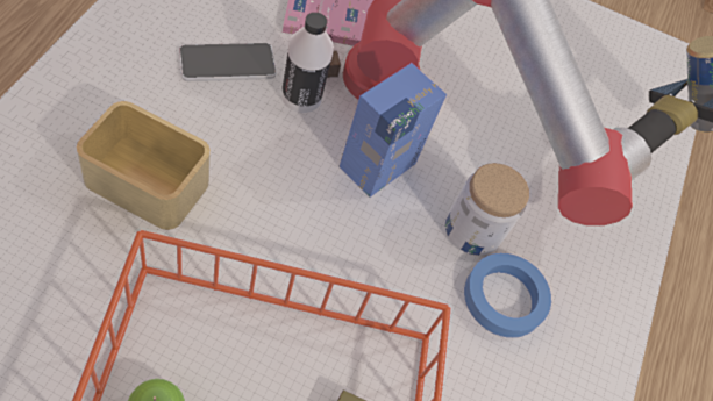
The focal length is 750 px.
How far from the camera would you say the surface at (86, 164) is in cm?
93.3

does the bottle at (307, 65) exceed 70cm in distance from the camera
yes

Of the surface at (361, 123) and the surface at (350, 47), which is a longer way from the camera?
surface at (350, 47)

Find the depth of the phone at (227, 62). In cm, please.
113.5

How far away from the viewer does the surface at (373, 137) sit in cm?
97.3

Check: the surface at (501, 321) nearer than 160cm to camera?
yes

